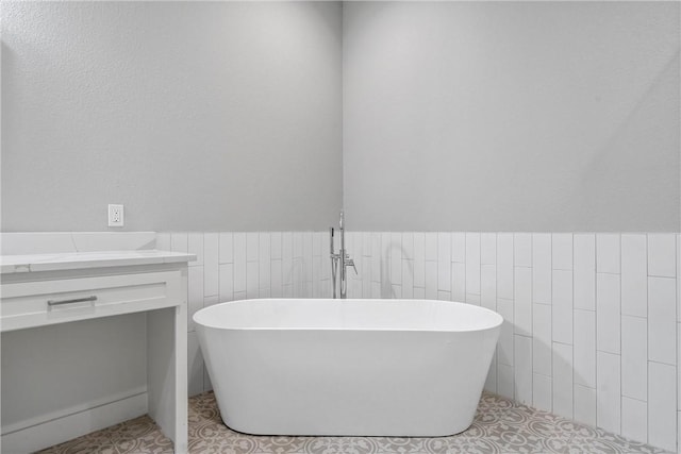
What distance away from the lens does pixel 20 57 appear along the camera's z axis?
157 cm

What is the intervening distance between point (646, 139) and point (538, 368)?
117 cm

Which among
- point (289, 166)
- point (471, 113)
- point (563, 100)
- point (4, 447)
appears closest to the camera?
point (4, 447)

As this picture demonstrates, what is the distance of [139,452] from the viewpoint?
62.0 inches

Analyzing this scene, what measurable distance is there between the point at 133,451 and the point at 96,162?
4.19 feet

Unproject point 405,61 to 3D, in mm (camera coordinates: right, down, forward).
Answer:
(434, -1101, 2535)

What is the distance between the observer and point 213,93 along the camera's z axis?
2.19 meters

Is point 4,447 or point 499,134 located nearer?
point 4,447

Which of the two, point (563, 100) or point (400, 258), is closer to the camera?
point (563, 100)

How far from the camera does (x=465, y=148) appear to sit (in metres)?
2.24

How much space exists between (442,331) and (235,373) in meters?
0.89

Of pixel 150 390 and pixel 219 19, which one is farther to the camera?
pixel 219 19

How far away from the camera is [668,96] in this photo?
156cm

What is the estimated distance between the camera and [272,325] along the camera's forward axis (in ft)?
7.23

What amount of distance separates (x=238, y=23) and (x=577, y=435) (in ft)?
9.13

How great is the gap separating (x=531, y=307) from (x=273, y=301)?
1.39m

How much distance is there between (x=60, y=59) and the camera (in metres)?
1.67

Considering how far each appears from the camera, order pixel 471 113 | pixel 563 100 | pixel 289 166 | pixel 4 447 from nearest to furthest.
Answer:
pixel 4 447 < pixel 563 100 < pixel 471 113 < pixel 289 166

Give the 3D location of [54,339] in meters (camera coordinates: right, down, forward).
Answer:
(-1.24, 0.49, 1.65)

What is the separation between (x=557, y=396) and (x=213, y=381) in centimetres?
165

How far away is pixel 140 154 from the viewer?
1.92 m

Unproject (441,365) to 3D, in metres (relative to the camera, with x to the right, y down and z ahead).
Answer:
(0.42, 0.58, 1.59)

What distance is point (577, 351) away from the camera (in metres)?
1.81
